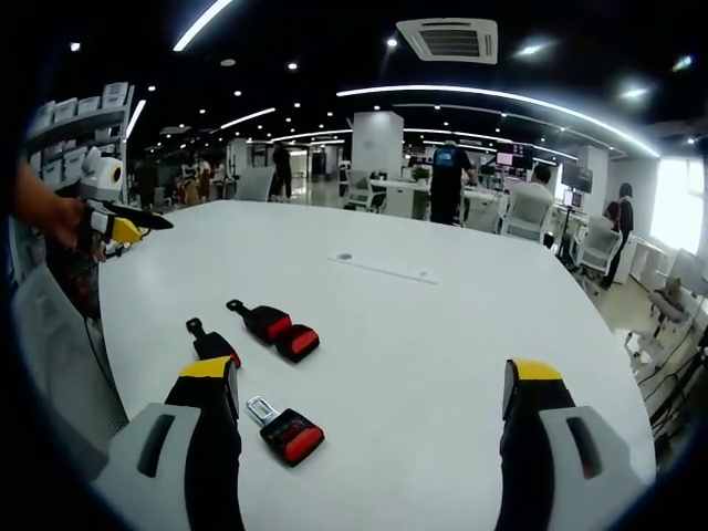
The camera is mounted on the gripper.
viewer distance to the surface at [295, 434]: 17 cm
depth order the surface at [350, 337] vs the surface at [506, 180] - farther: the surface at [506, 180]
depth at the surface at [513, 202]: 193 cm
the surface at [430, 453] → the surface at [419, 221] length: 108 cm
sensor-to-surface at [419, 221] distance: 115 cm
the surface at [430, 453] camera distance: 17 cm
